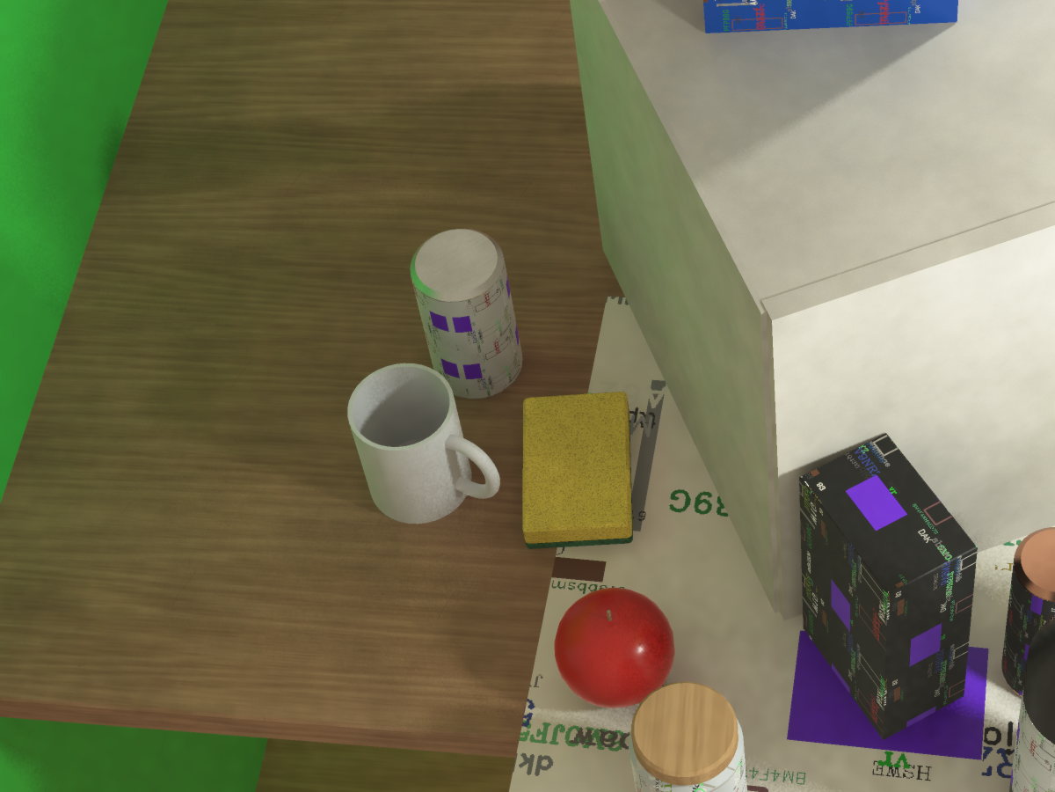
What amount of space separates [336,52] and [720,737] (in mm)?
775

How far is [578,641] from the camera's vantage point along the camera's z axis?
1.421 metres

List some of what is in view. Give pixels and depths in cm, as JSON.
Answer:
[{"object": "mug", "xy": [425, 465], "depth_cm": 151.6}, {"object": "box", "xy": [885, 584], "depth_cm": 128.8}]

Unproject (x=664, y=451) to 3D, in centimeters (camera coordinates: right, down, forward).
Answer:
(9.7, 3.9, 158.1)

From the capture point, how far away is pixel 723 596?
150.5 centimetres

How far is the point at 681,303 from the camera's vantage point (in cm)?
145.4

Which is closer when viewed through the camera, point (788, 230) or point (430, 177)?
point (788, 230)

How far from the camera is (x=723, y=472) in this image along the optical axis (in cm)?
150.9

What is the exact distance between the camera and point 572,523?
1.525 m

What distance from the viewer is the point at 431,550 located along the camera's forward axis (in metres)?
1.555

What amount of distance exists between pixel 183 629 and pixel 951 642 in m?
0.527

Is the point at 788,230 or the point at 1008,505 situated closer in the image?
the point at 788,230

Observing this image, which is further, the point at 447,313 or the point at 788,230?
the point at 447,313

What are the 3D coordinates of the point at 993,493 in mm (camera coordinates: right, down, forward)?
(304, 63, 1450)

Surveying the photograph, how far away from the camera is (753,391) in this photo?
1321mm

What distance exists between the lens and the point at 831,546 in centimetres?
134.3

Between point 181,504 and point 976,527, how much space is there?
1.842 feet

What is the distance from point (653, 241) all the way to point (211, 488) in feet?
1.239
